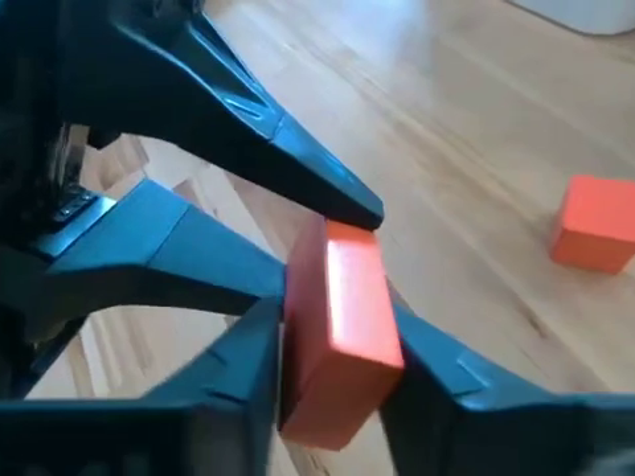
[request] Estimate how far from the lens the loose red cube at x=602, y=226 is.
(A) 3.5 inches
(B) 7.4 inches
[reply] (B)
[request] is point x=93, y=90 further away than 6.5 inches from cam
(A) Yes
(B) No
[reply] (B)
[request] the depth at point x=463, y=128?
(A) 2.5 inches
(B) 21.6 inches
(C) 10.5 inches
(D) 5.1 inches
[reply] (C)
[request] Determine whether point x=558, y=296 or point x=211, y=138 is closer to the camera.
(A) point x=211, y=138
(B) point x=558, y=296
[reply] (A)
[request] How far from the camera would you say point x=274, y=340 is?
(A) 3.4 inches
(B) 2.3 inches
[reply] (A)
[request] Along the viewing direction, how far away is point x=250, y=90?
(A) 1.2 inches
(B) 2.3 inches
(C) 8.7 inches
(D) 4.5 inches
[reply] (D)
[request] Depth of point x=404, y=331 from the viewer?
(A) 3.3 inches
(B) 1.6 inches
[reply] (A)
